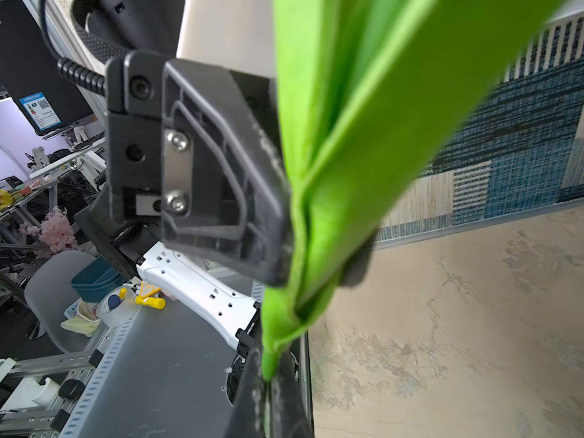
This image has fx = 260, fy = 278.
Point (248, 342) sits 14.1 inches from the camera.
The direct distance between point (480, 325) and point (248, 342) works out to 14.5 inches.
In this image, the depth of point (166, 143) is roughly 3.7 inches.
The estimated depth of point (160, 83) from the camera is 4.0 inches.
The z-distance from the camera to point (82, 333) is 31.3 inches.
